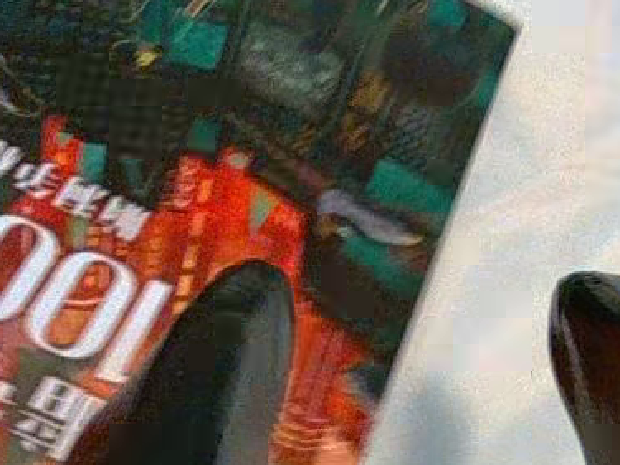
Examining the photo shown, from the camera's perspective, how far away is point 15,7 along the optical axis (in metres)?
0.18

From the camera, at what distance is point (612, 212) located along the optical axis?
0.629 ft

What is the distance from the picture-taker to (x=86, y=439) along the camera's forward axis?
67 mm

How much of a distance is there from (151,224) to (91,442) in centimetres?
9.7

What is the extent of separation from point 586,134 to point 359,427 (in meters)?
0.12

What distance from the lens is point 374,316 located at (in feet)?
0.53

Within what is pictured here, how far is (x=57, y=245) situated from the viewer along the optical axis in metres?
0.15

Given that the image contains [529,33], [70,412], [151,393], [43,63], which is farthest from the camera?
[529,33]

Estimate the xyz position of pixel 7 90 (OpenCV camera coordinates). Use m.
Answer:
(-0.071, -0.034, 0.167)

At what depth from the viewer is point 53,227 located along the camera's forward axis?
154 mm

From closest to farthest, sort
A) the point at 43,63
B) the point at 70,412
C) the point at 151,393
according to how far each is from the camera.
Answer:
the point at 151,393 < the point at 70,412 < the point at 43,63

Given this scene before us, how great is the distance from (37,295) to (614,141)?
16.8 centimetres

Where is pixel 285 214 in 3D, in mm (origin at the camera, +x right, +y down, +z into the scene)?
(-6, -4, 167)

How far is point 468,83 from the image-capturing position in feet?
0.66

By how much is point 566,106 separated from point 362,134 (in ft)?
0.23

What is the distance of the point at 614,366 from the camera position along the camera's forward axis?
0.256 ft

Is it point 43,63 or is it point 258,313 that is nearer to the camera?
point 258,313

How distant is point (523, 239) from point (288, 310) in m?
0.10

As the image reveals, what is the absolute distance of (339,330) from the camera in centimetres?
15.8

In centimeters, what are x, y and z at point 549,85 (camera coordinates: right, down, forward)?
(7.7, -4.7, 20.9)

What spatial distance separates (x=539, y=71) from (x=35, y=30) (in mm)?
147

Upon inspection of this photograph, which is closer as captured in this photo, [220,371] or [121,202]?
[220,371]

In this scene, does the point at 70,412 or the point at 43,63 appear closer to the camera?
the point at 70,412
